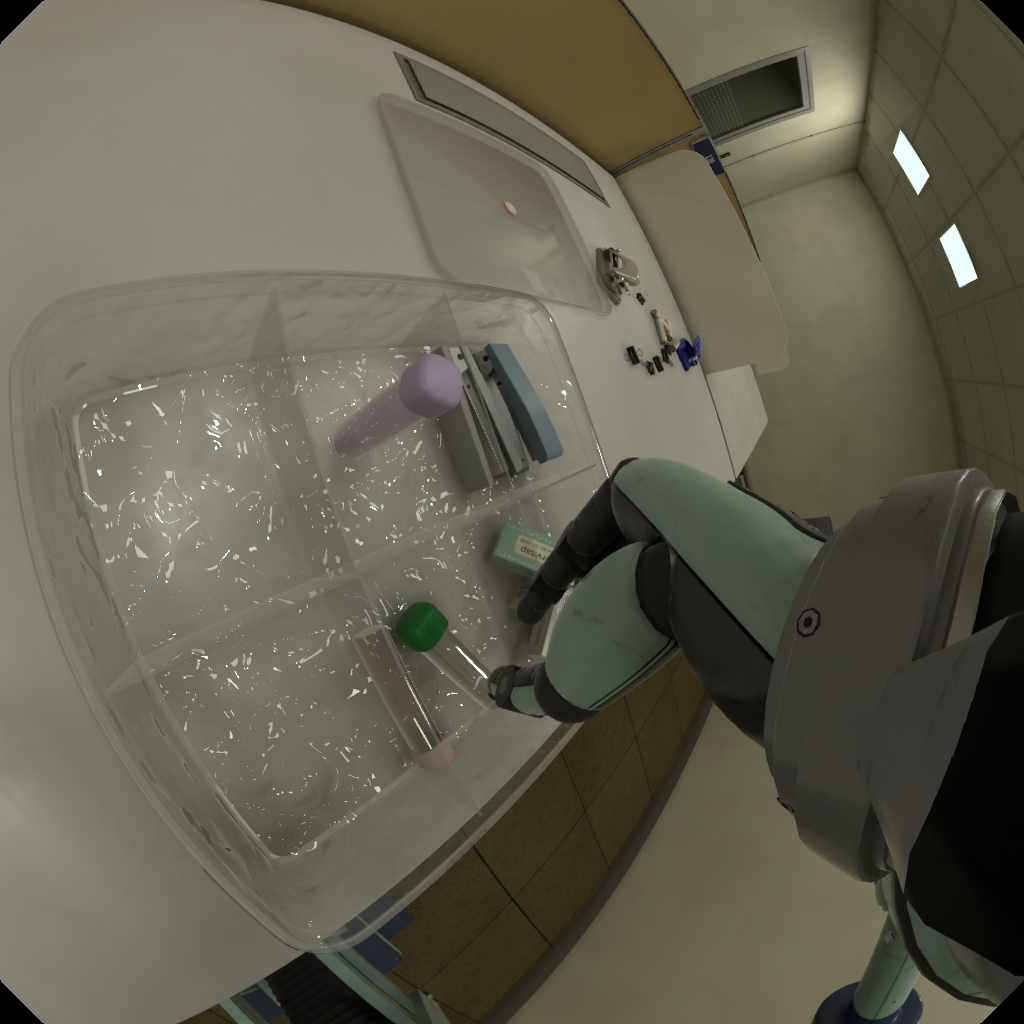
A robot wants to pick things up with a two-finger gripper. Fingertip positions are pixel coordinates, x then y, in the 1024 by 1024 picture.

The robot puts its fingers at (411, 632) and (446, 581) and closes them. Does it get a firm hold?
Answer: No

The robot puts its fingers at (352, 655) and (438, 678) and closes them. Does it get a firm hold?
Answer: No

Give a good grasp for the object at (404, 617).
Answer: [[389, 597], [428, 653]]

